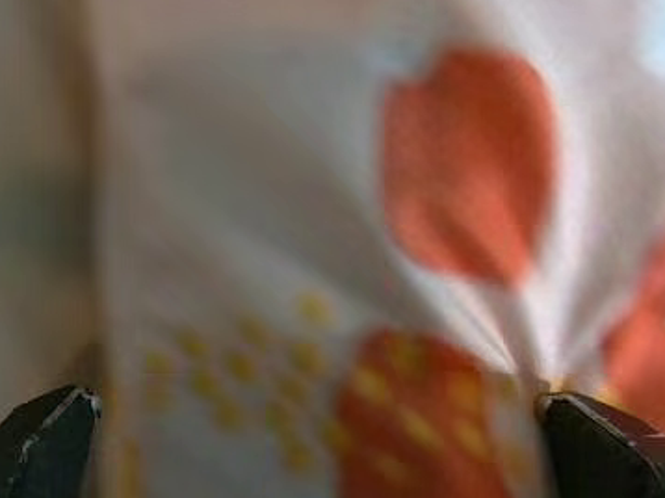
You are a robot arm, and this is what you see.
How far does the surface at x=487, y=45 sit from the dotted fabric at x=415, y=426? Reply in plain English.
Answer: Straight line: 4.8 cm.
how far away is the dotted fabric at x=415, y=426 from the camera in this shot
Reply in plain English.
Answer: Looks like 9.9 cm.
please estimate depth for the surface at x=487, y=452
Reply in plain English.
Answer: Around 9.9 cm.
